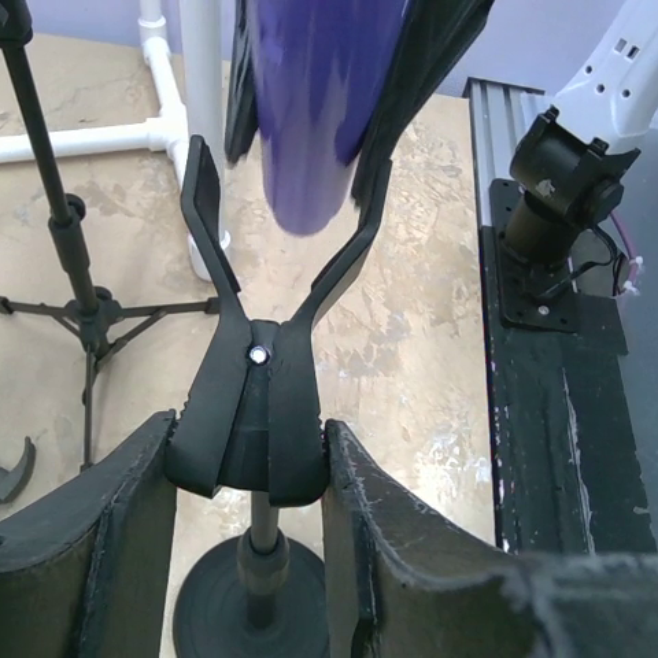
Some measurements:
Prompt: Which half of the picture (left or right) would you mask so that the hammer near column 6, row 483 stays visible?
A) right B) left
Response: A

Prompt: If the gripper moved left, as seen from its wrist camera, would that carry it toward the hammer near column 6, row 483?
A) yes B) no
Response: A

